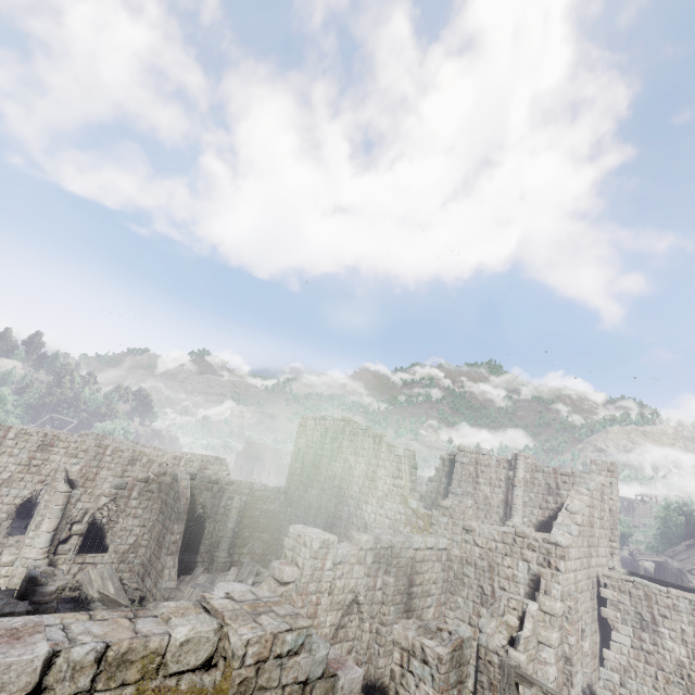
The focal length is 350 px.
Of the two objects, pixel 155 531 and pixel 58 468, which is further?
pixel 155 531

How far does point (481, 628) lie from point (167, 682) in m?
11.2

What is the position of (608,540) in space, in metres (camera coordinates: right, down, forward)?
(15.50, 11.44, 20.62)

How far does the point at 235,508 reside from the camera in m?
24.1

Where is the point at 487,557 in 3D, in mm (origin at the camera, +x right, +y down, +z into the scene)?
(6739, 10147, 16781)

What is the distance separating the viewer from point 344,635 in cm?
1272

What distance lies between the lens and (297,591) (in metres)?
10.9

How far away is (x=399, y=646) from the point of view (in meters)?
8.17

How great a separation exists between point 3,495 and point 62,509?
4.72 m

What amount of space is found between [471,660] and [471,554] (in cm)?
421

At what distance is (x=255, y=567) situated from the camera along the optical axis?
19.5 metres

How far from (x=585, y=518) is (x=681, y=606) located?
4671 millimetres

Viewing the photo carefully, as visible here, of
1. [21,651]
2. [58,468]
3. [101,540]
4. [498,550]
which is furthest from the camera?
[101,540]

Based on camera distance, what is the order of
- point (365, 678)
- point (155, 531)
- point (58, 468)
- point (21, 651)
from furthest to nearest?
point (155, 531), point (58, 468), point (365, 678), point (21, 651)

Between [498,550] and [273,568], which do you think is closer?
[273,568]

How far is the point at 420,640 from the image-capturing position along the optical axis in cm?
795

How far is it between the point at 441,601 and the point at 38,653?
17827 millimetres

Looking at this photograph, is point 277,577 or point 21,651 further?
point 277,577

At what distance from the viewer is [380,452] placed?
77.3 feet

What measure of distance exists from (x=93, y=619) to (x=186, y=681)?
1349 mm

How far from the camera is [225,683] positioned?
4.26 m

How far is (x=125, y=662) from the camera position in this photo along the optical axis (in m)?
3.86

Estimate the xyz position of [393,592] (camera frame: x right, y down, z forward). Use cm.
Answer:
(184, 976, 1385)
